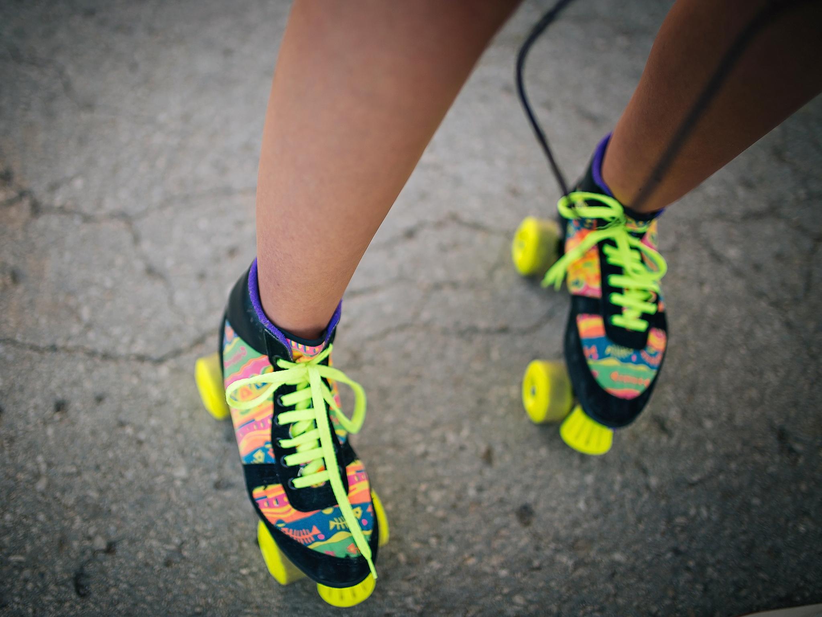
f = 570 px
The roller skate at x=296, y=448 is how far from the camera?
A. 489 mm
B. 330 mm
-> A
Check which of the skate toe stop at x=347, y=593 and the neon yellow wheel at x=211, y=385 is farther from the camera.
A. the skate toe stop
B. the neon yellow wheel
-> B
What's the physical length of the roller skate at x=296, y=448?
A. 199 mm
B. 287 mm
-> B
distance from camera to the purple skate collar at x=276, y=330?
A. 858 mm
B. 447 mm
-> B
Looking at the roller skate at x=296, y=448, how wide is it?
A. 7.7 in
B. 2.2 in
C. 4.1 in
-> C
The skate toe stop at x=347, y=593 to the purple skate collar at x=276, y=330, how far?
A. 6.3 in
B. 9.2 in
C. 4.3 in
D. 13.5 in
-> B
